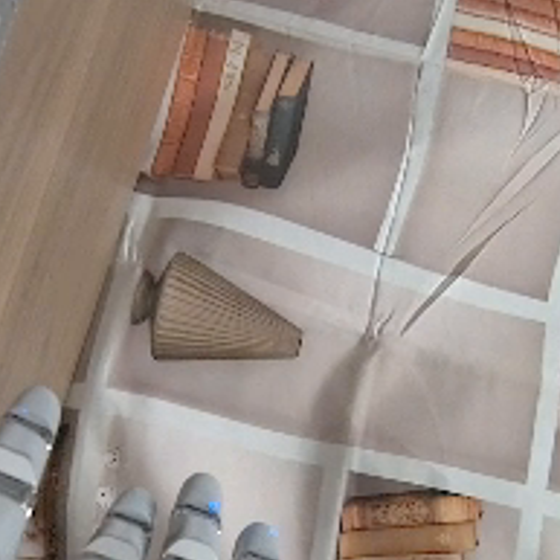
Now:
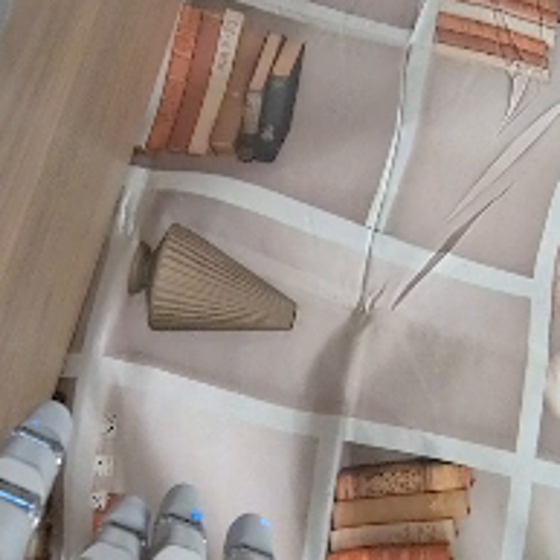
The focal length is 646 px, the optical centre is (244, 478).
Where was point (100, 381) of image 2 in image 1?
[103, 412]
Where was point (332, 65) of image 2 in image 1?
[340, 84]
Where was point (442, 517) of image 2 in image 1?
[450, 550]
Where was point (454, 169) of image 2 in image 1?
[465, 191]
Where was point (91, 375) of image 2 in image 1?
[94, 407]
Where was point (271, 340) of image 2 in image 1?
[276, 369]
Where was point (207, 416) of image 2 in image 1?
[211, 445]
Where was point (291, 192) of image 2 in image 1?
[297, 218]
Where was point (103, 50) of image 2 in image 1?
[100, 90]
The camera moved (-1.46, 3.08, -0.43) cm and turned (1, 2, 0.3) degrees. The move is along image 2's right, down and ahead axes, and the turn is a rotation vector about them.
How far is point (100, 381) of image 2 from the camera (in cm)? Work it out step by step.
Match in image 1: (103, 412)
Lens distortion: small, but non-square pixels can throw off triangulation
Estimated depth ≈ 48.9 cm
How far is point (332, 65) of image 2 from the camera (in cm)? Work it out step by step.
Match in image 1: (340, 84)
Lens distortion: small, but non-square pixels can throw off triangulation
Estimated depth ≈ 53.5 cm
